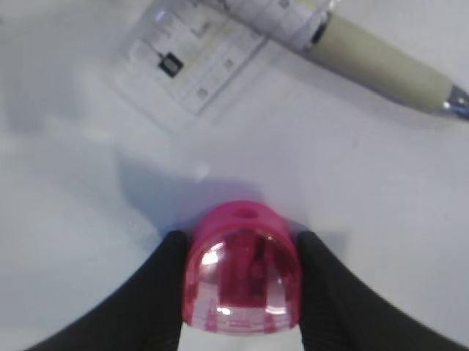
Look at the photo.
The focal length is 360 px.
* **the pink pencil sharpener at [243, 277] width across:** 3.3cm
